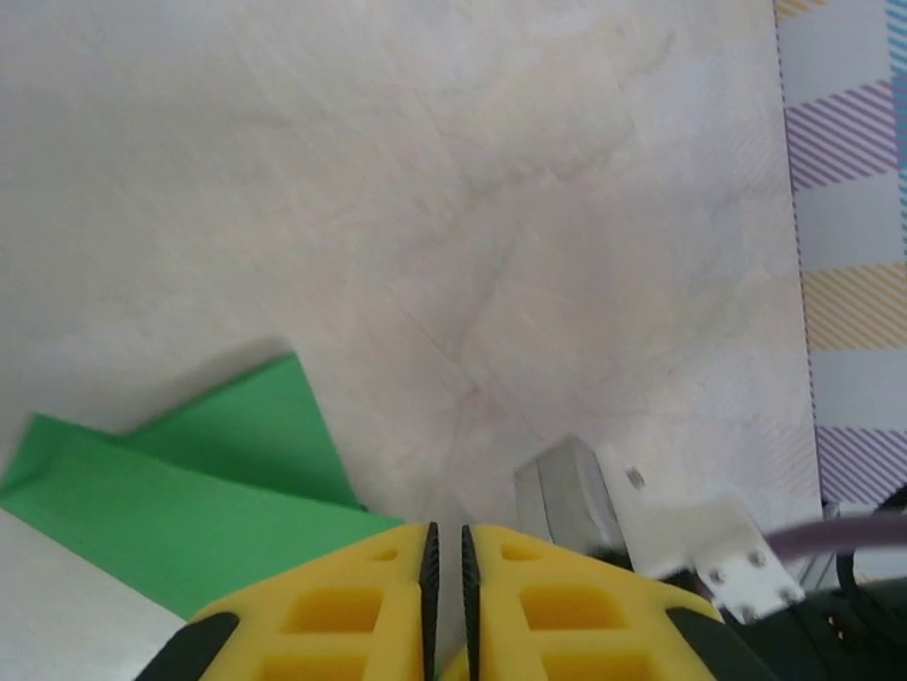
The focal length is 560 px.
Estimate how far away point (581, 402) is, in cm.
27.8
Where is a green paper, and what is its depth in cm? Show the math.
Location: (177, 532)
Opposite edges: (171, 610), (209, 475)
Span in pixels = √((209 − 171)² + (610 − 475)²) = 140 px
Real span ≈ 3.6 cm
Distance = focal length × real span ÷ span in pixels = 560 × 3.6 ÷ 140 = 14.4 cm
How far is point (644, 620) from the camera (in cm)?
6.0
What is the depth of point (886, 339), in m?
0.552
